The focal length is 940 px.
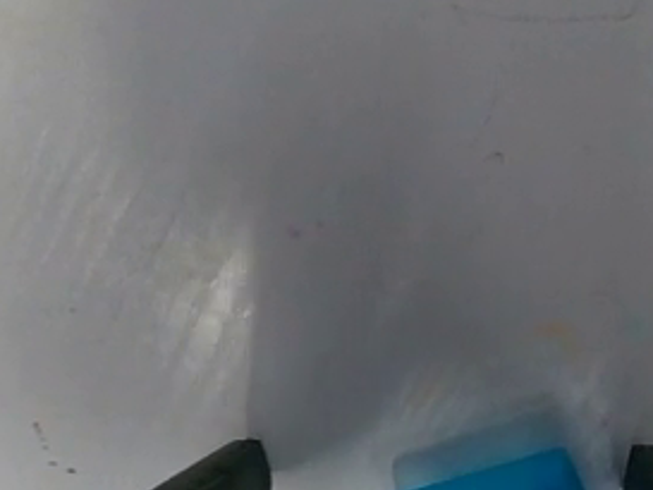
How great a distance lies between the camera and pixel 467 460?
5.64 inches

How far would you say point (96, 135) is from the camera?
13.2 cm

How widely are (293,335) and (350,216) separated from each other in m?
0.021

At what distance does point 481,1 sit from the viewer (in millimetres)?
115

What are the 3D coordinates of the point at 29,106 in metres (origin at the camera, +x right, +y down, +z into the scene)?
(-0.038, -0.018, 0.132)

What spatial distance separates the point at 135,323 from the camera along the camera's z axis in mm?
144

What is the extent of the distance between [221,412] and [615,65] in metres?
0.078

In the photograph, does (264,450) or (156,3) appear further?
(264,450)

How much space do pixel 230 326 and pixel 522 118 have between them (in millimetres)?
52

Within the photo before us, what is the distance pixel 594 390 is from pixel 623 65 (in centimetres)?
4.8

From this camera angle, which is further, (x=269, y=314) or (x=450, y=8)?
(x=269, y=314)

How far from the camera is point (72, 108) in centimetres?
13.1

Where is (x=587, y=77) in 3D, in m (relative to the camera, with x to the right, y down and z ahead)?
(0.032, -0.021, 0.116)

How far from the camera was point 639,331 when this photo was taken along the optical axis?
12.9cm

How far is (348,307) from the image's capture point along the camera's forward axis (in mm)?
136

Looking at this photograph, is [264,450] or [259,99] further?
[264,450]

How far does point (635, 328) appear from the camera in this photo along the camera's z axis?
0.129 metres

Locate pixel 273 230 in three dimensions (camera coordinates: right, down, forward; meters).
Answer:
(-0.007, -0.002, 0.133)

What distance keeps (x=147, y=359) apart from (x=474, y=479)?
53 millimetres

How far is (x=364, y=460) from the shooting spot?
0.482 ft

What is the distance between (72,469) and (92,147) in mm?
57
